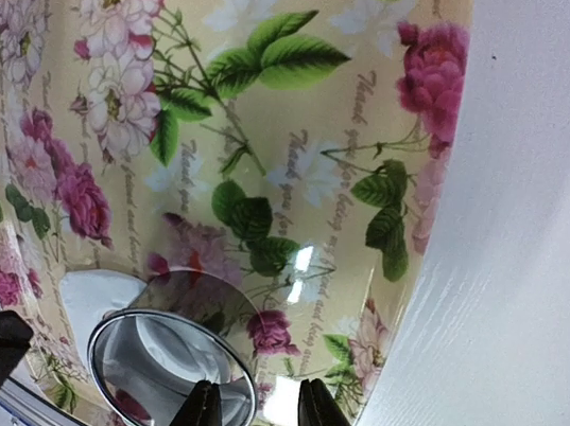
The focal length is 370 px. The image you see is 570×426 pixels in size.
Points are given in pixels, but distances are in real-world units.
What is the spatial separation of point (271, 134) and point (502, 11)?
0.078m

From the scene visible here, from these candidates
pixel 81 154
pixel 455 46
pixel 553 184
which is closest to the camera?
pixel 455 46

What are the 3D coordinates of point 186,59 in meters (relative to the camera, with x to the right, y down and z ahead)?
(-0.030, -0.047, 0.102)

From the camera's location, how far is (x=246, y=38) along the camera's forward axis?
96mm

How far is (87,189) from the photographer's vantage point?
13.0cm

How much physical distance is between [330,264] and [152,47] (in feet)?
0.301

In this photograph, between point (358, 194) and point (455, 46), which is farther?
point (358, 194)

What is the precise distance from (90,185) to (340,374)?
0.127m

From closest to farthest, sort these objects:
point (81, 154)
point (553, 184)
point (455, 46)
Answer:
point (455, 46) → point (553, 184) → point (81, 154)

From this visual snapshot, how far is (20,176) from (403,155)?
0.531 feet

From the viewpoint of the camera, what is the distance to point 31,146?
130 millimetres

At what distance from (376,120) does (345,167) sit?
0.017m

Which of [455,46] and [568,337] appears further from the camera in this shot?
[568,337]

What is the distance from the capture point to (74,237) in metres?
0.143

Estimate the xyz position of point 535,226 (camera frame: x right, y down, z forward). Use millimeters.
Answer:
(82, 5, 101)

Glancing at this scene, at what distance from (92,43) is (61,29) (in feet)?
0.061

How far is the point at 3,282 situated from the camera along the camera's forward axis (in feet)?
0.560

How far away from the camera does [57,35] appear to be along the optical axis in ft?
0.352

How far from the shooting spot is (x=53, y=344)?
193 millimetres

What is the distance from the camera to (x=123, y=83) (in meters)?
0.109

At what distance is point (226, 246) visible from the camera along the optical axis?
12.5 cm

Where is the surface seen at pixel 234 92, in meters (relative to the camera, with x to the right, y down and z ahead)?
(-0.015, -0.036, 0.103)

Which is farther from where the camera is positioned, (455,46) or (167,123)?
(167,123)
